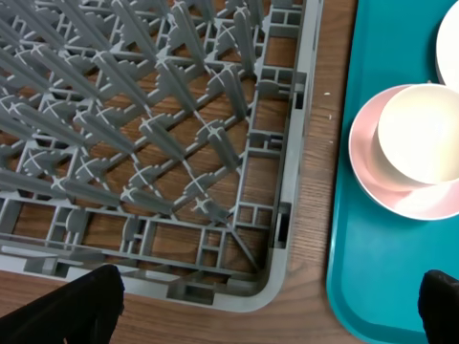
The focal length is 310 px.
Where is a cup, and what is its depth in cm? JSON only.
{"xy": [431, 137], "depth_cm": 22.7}
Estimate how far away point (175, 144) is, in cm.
27.6
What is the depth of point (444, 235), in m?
0.286
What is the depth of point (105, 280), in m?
0.086
